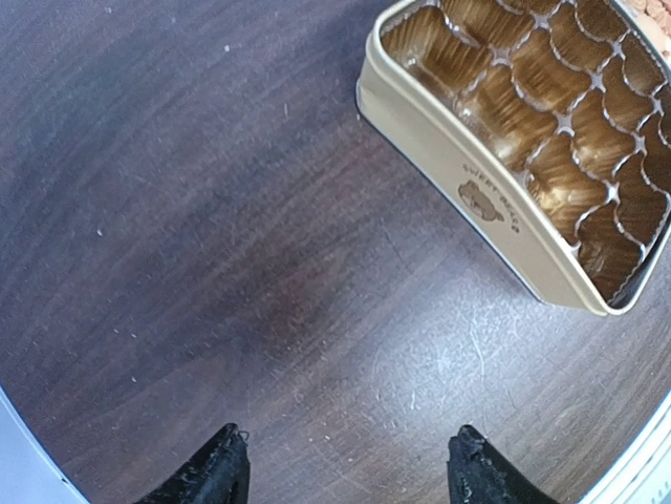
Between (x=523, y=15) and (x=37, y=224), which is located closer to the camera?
(x=523, y=15)

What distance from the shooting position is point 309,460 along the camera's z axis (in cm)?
17.8

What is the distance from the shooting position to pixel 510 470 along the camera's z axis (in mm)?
65

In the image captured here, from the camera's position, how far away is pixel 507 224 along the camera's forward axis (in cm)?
15.5

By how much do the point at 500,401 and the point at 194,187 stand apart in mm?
214

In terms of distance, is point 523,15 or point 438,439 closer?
point 523,15

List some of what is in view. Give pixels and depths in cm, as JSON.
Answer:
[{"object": "paper cups", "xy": [524, 95], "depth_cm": 14.2}, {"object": "tan tin", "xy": [446, 152], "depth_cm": 14.8}]

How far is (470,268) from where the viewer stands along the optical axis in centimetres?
18.6

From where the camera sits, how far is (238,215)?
0.577 feet

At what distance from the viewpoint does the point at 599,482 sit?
0.197 m

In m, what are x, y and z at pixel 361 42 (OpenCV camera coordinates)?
(0.010, -0.131, 0.182)

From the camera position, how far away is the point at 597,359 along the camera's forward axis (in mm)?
195

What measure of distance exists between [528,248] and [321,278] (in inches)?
4.12

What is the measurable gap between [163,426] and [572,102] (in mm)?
289

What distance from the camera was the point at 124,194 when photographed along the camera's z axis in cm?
17.0

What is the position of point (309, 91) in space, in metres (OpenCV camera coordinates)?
(-0.019, -0.094, 0.179)

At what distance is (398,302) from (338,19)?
172 millimetres
